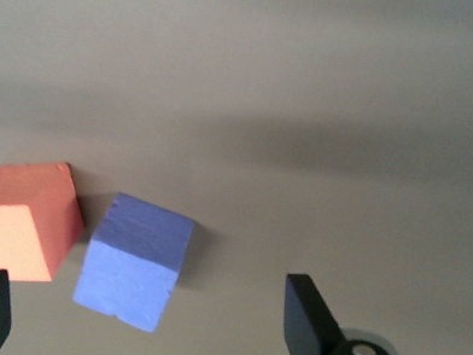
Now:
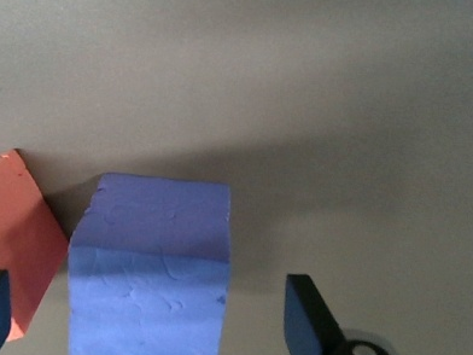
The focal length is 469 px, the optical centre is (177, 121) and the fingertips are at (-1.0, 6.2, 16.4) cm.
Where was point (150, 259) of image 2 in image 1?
[134, 258]
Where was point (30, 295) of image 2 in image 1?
[58, 256]
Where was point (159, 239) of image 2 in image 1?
[142, 247]
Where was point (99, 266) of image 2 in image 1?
[105, 254]
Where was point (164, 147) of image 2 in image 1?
[160, 187]
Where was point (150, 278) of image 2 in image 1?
[131, 269]
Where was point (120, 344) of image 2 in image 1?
[104, 300]
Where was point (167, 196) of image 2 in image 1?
[154, 219]
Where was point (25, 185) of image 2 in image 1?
[68, 187]
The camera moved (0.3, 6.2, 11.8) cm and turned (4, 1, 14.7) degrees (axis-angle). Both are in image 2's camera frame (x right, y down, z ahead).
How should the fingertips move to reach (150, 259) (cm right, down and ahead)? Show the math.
Same point in image 1: (134, 258)
Lens distortion: small
Without the rotation = (134, 258) rotated by (-4, -1, -14.7) degrees = (166, 302)
Disparity in y = 302 − 259 = 43 px
Pixels from centre = 302 − 121 = 181 px
Depth = (focal length × move down − pixels from centre × move ahead) ÷ disparity = (469 × 6.2 − 181 × 11.8) ÷ 43 = (2907.8 − 2135.8) ÷ 43 = 772 ÷ 43 = 18.0 cm
Right of the camera = (x − centre x) × depth ÷ focal length = (150 − 177) × 18.0 ÷ 469 = -1.0 cm
Down from the camera = (y − centre y) × depth ÷ focal length = (259 − 121) × 18.0 ÷ 469 = 5.3 cm
Offset = (right, down, depth) − fingertips = (-1.0, 5.3, 18.0) − (-1.0, 6.2, 16.4) = (0.0, -0.9, 1.6) cm
If I closed now, would that point be between the fingertips? no
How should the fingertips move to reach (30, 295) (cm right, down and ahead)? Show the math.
Same point in image 1: (58, 256)
Lens distortion: small
Without the rotation = (58, 256) rotated by (-4, -1, -14.7) degrees = (90, 320)
Disparity in x = 90 − 30 = 60 px
Pixels from centre = 90 − 177 = -87 px
Depth = (focal length × move right − pixels from centre × move ahead) ÷ disparity = (469 × 0.3 − (-87) × 11.8) ÷ 60 = (140.7 − (-1026.6)) ÷ 60 = 1167.3 ÷ 60 = 19.5 cm
Right of the camera = (x − centre x) × depth ÷ focal length = (30 − 177) × 19.5 ÷ 469 = -6.1 cm
Down from the camera = (y − centre y) × depth ÷ focal length = (295 − 121) × 19.5 ÷ 469 = 7.2 cm
Offset = (right, down, depth) − fingertips = (-6.1, 7.2, 19.5) − (-1.0, 6.2, 16.4) = (-5.1, 1.0, 3.1) cm
If I closed now, would that point be between the fingertips? no
